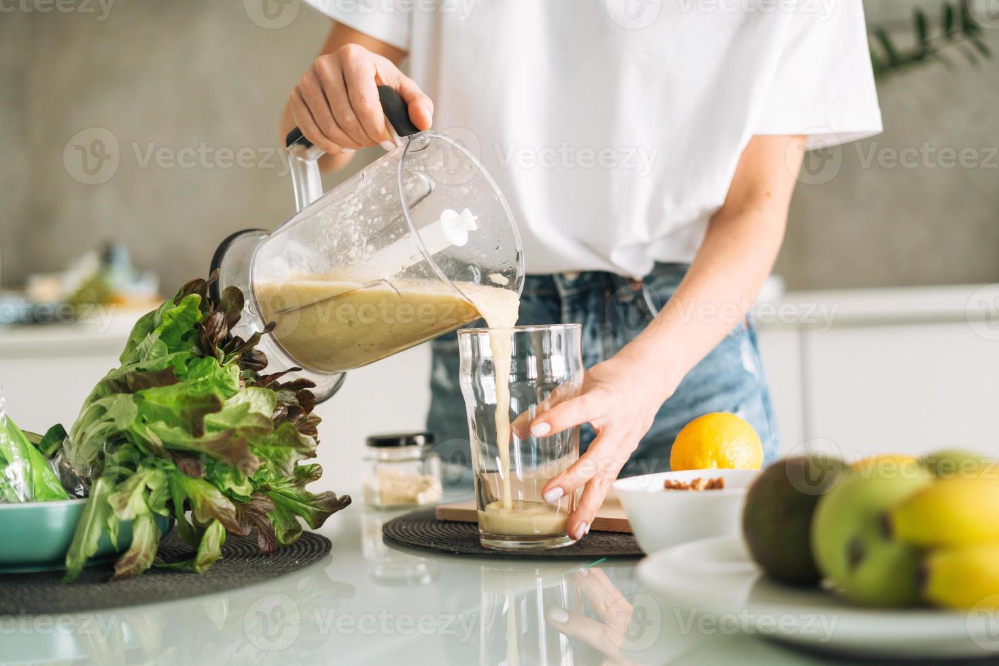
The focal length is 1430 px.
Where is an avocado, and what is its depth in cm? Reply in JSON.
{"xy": [788, 514], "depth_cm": 76.2}
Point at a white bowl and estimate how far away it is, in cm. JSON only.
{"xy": [682, 506], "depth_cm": 90.8}
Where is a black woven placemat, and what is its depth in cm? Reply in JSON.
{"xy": [467, 540], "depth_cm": 107.2}
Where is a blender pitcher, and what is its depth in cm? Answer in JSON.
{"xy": [374, 253], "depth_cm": 104.4}
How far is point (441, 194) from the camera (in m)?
1.086
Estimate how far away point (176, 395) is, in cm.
93.4
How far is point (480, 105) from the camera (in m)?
1.374
